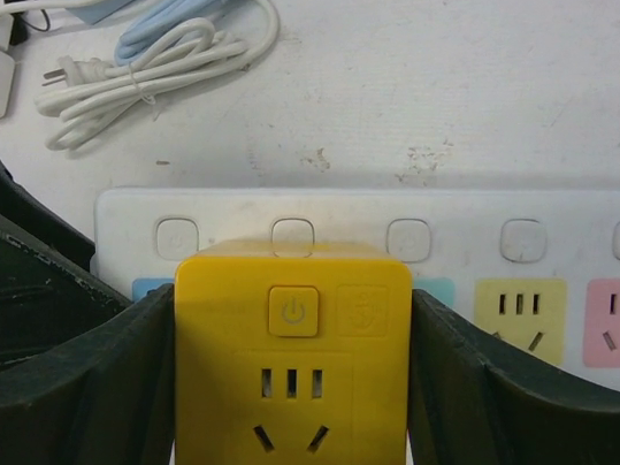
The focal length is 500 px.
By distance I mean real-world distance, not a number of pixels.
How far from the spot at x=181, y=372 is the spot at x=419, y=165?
approx 21.7 cm

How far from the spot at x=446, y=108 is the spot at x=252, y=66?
approx 14.5 cm

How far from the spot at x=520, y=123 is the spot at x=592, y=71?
approx 4.6 cm

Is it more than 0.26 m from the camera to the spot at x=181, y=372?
No

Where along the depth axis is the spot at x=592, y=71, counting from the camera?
27.6 cm.

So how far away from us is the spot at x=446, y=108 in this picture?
Looks like 30.2 cm.

